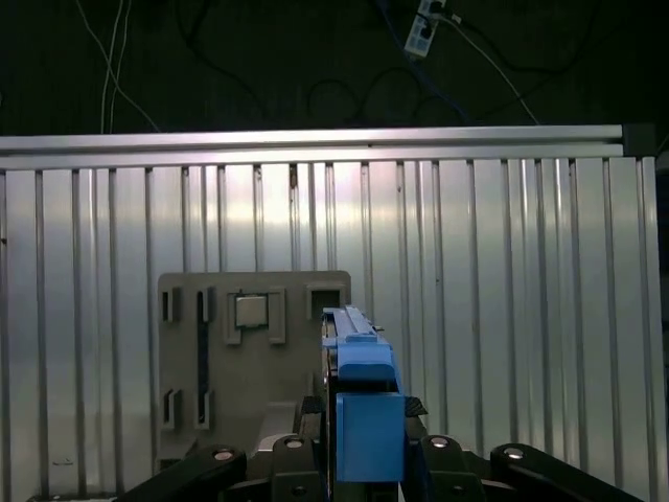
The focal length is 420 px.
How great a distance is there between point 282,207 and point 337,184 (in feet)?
0.22

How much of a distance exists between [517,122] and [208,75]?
993 mm

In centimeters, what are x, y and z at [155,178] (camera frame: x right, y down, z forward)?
(-19.6, -8.6, 45.8)

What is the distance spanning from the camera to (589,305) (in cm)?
47.1

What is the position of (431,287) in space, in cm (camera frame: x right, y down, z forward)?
(11.1, 3.5, 46.6)

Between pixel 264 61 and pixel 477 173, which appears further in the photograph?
pixel 264 61

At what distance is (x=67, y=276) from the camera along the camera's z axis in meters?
0.45

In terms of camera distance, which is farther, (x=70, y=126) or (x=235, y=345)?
(x=70, y=126)

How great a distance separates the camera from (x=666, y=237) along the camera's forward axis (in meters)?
1.06

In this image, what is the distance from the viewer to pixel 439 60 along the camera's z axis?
1.31 m

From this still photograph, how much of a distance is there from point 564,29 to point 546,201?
47.67 inches

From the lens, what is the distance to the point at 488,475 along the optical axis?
0.11m

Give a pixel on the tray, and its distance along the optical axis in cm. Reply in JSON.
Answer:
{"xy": [252, 346], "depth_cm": 44.8}

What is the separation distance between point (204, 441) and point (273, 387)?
0.312 feet

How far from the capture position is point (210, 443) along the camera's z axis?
446mm

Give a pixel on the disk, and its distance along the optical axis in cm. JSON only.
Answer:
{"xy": [361, 392], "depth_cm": 12.8}

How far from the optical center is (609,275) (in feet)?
1.55

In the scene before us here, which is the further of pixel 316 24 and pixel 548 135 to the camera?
pixel 316 24

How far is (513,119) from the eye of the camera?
132.4 cm
